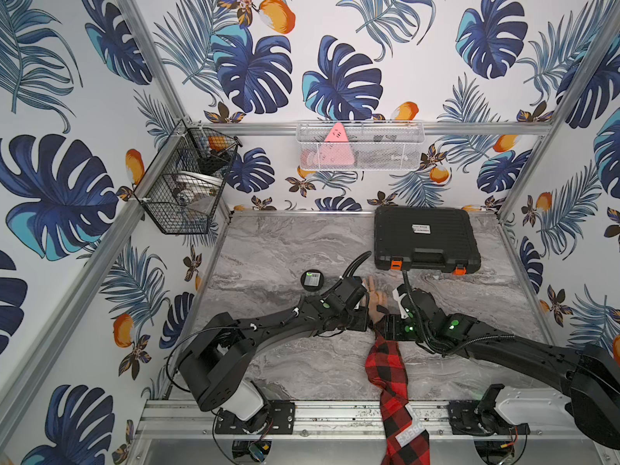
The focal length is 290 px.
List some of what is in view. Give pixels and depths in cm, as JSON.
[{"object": "black plastic tool case", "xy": [435, 239], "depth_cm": 106.5}, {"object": "black wire basket", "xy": [179, 193], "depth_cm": 85.2}, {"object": "pink triangular object", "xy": [336, 145], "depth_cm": 94.1}]
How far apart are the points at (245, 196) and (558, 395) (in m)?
1.18
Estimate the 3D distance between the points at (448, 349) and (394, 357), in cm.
26.1
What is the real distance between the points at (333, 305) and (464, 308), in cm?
51.5
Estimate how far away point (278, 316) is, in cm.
54.7
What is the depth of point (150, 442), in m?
0.73
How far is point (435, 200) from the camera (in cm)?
123.8
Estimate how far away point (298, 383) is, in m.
0.82
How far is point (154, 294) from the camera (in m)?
0.82
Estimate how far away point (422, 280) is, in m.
1.03
